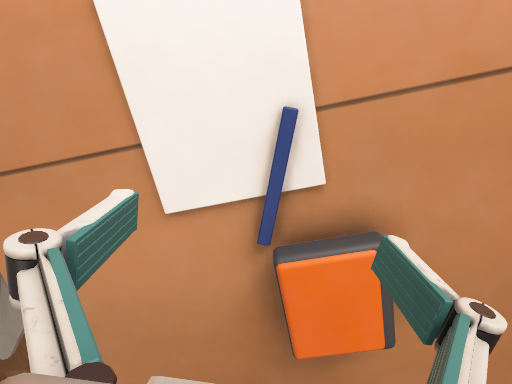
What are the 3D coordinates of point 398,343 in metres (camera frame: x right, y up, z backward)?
(0.174, -0.185, -0.349)

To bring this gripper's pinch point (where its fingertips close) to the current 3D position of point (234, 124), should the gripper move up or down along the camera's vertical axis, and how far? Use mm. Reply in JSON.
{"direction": "up", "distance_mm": 87}

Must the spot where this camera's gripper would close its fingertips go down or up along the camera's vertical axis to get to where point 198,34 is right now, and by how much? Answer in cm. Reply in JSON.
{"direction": "up", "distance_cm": 15.8}

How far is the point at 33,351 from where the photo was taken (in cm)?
7.2

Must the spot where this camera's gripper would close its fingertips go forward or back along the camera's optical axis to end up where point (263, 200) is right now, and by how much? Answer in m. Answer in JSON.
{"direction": "forward", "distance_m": 0.125}

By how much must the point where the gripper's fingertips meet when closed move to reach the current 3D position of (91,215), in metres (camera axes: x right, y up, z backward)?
(-0.075, 0.013, 0.045)

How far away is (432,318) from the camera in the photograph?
0.121m

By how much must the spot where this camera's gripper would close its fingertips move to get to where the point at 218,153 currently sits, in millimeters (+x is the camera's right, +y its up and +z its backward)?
(-39, 61, -107)

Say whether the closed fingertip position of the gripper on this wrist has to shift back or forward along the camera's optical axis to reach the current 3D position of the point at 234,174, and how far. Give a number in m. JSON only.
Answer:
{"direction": "forward", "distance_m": 0.113}

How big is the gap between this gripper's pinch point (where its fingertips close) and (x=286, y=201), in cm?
12.8

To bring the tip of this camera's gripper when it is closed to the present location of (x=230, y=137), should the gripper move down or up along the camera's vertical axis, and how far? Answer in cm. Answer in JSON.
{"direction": "up", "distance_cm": 7.5}

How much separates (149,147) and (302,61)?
0.536 feet

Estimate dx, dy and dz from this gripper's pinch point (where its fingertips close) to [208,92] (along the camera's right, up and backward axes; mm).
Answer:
(-46, 114, -89)

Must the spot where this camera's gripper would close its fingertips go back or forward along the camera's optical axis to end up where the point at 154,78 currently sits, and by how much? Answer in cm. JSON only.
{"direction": "forward", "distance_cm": 8.7}

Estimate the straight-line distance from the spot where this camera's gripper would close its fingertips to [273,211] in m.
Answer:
0.114

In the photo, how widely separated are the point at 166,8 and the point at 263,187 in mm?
177

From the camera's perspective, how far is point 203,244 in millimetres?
315

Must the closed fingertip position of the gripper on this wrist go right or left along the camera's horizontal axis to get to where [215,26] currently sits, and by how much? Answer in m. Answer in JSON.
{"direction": "left", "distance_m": 0.037}

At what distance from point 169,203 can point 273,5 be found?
0.205 m

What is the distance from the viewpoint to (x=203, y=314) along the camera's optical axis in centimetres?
34.7
